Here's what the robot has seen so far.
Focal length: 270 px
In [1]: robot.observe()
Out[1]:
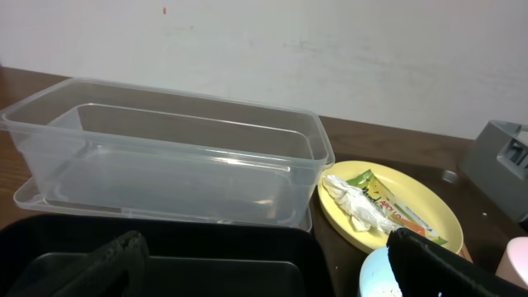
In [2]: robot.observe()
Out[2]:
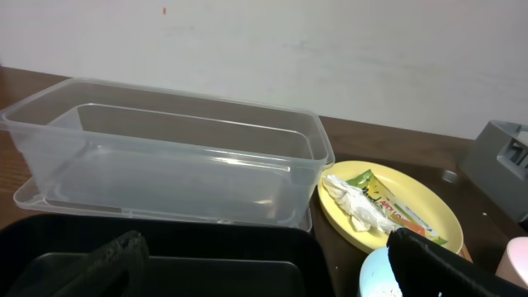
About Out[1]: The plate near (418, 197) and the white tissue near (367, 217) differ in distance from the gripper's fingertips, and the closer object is the white tissue.
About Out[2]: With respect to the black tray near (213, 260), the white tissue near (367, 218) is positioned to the right in the frame.
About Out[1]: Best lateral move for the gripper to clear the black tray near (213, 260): right.
